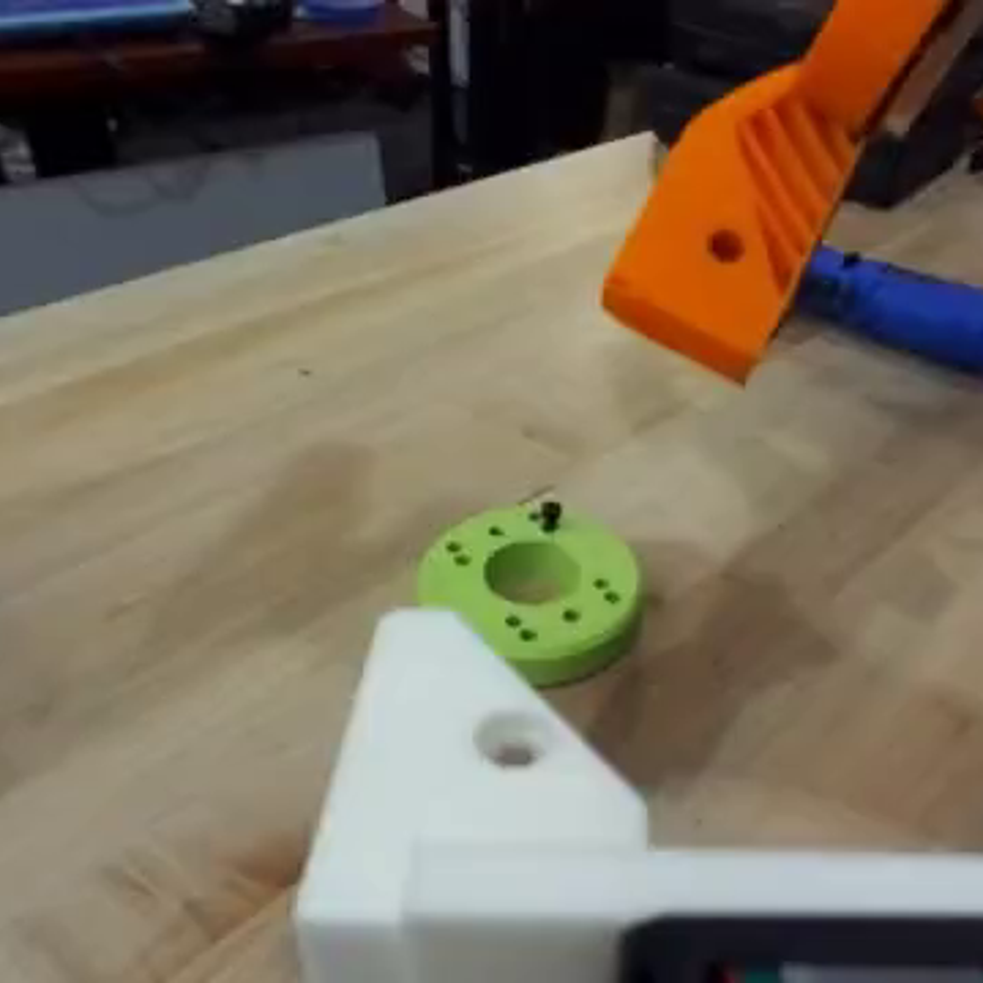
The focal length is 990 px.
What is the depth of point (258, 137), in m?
1.53
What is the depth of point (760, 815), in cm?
33.8
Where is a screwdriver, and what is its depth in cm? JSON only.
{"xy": [940, 318], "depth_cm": 57.1}
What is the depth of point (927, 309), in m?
0.57
